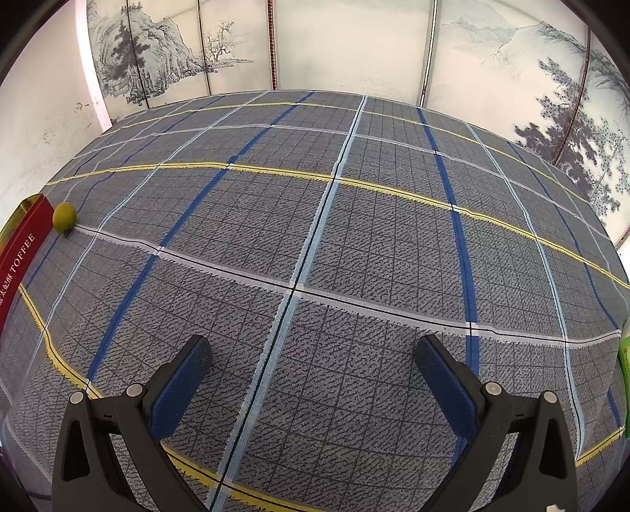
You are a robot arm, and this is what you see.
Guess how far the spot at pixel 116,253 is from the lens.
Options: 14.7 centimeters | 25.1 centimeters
14.7 centimeters
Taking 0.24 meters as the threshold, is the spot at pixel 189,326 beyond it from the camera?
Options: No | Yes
No
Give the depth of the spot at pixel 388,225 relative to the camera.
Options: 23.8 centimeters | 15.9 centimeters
15.9 centimeters
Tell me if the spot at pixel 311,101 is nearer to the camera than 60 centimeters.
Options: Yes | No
Yes
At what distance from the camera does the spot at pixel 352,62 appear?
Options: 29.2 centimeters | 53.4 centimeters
53.4 centimeters
